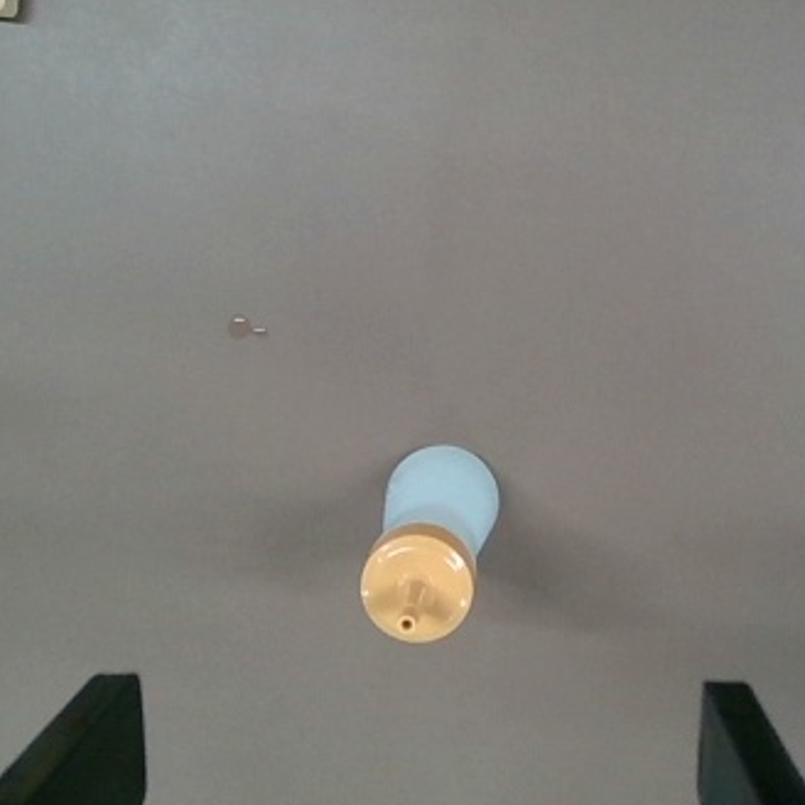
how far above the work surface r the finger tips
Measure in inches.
17.0 inches
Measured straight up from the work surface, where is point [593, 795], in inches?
0.0 inches
